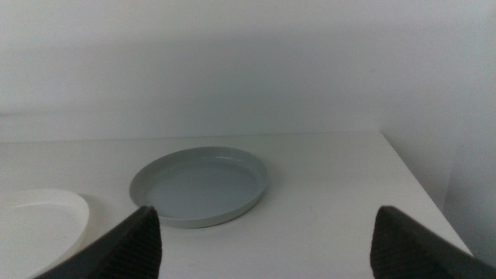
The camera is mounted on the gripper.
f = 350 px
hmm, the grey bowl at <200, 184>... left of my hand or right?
Going by the photo, left.

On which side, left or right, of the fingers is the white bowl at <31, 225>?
I'd say left.

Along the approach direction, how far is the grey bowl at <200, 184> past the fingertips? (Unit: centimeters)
34.0 centimeters in the pointing direction.

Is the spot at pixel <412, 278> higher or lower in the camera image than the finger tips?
In the camera image, the spot at pixel <412, 278> appears lower than the finger tips.

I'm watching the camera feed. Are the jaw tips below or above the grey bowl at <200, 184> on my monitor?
The jaw tips appear below the grey bowl at <200, 184> in the frame.

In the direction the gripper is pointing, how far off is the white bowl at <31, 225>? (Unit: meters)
0.263 meters from the fingertips.

